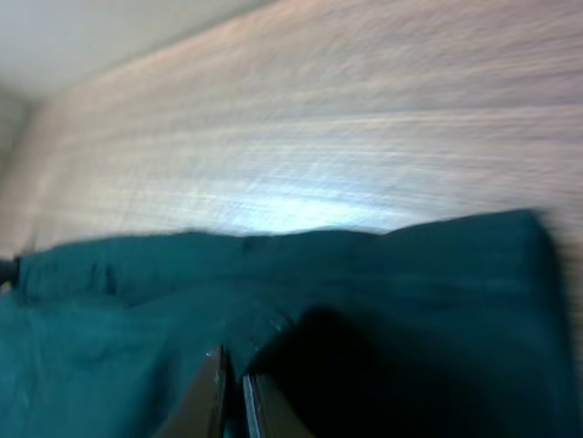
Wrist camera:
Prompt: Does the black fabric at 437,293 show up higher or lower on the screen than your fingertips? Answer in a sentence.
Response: In the picture, the black fabric at 437,293 appears higher than the fingertips.

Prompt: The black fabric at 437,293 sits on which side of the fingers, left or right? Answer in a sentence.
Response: To reach the black fabric at 437,293, the hand has to go right.

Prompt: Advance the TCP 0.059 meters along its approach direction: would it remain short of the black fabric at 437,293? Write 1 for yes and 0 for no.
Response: 0

